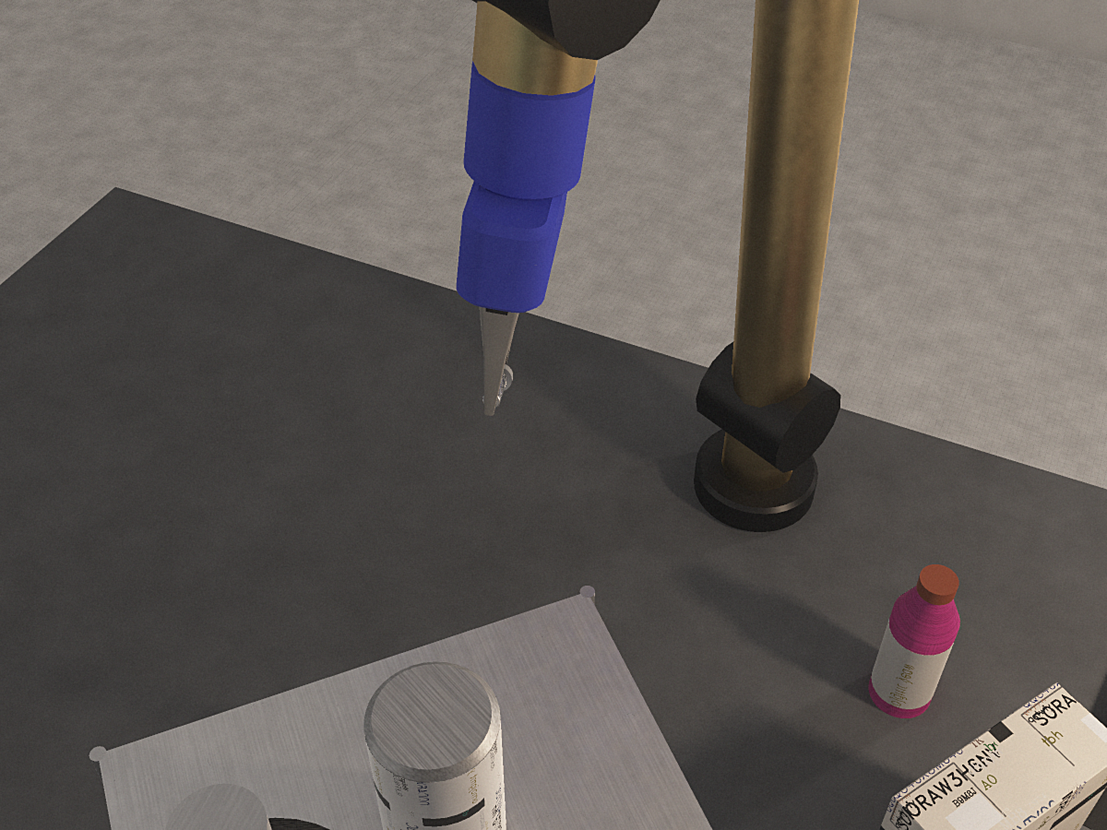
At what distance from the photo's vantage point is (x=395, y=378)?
1389 millimetres

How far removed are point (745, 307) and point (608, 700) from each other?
16.70 inches

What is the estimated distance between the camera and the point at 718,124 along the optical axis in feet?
10.56

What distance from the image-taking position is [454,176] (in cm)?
305.9

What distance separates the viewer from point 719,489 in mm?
1234

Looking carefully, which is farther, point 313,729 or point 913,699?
point 913,699

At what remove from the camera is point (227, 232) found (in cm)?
156.6

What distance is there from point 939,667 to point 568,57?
61.9cm

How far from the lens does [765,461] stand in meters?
1.20

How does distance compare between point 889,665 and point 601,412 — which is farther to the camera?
point 601,412

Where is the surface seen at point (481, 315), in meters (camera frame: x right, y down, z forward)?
(-0.044, -0.060, 0.785)

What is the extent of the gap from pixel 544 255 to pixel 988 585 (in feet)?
2.19

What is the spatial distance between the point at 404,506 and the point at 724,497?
1.019 ft

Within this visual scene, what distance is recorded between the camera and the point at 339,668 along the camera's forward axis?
113.4 centimetres

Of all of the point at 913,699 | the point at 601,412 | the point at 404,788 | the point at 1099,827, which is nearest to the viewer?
the point at 404,788

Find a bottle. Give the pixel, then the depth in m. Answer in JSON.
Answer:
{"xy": [916, 645], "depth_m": 1.026}

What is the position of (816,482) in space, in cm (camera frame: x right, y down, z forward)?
(25.4, 6.5, 124.6)

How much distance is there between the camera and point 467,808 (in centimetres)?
63.0
